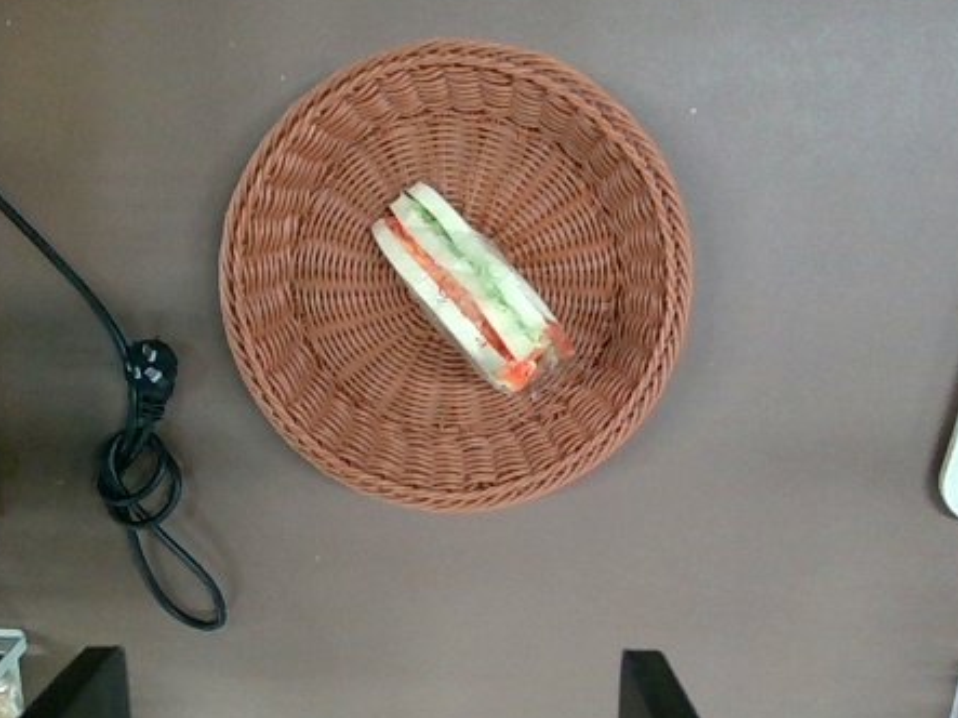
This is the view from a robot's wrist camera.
Hey, if I want the gripper to keep clear of the sandwich at [472, 290], should it head down or up in the picture?
[a] up
[b] down
Answer: b
As the camera sees it, how much left or right, up or down, and forward or back does the sandwich at [472, 290] need to travel to get to the round reddish-brown wicker basket at [329, 362]?
[a] right: 9.4 centimetres, up: 3.7 centimetres, forward: 9.9 centimetres
[b] right: 9.4 centimetres, down: 3.7 centimetres, forward: 9.9 centimetres
[c] left: 9.4 centimetres, up: 3.7 centimetres, forward: 9.9 centimetres
[d] left: 9.4 centimetres, down: 3.7 centimetres, forward: 9.9 centimetres
Answer: d
